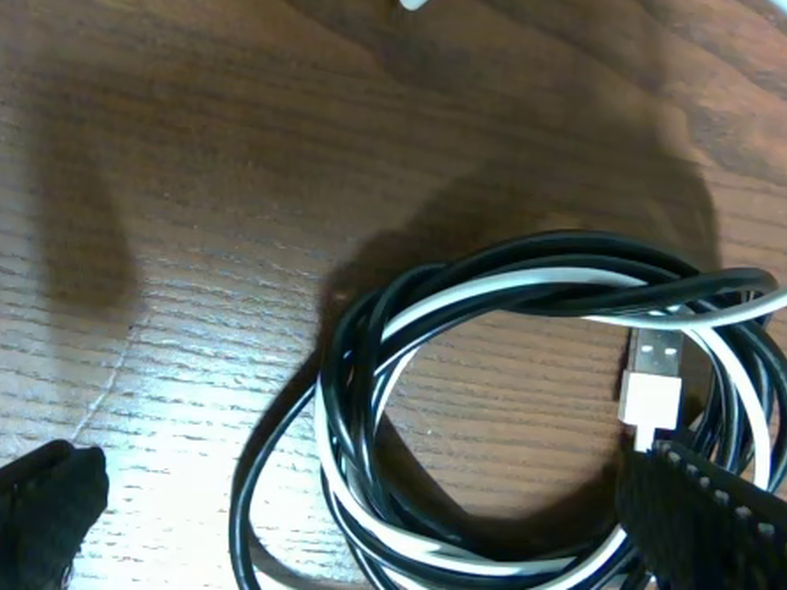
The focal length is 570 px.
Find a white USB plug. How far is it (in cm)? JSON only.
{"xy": [648, 393], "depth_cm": 14.6}
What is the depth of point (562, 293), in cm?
11.9
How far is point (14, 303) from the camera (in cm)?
11.8
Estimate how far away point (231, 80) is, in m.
0.117
